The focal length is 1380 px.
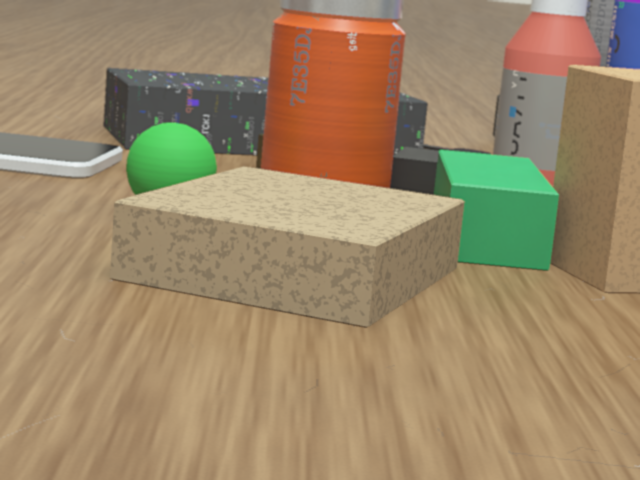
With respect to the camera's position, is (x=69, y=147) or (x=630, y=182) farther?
(x=69, y=147)

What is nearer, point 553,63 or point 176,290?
point 176,290

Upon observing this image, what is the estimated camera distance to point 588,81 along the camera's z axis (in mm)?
549

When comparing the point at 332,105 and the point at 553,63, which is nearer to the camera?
the point at 332,105

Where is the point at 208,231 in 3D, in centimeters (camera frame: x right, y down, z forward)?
(-3.8, -0.3, 46.6)

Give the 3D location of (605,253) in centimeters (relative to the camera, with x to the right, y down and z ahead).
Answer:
(11.0, 0.5, 53.3)

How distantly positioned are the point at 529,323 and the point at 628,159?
87mm

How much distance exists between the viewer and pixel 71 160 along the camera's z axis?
0.676m

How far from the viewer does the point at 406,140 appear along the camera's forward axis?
0.825 m

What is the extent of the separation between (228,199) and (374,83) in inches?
5.95

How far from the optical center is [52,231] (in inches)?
21.75

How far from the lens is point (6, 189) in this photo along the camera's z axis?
63.1cm

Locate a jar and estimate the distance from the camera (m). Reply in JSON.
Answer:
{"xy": [334, 90], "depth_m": 0.621}

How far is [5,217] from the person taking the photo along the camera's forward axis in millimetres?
571

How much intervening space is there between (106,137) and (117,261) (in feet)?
1.147

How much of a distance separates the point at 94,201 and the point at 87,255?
108 millimetres

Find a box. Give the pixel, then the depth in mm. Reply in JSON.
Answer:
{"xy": [500, 209], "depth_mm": 558}

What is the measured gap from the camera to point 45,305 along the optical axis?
17.46 inches

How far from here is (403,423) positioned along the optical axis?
0.362 metres
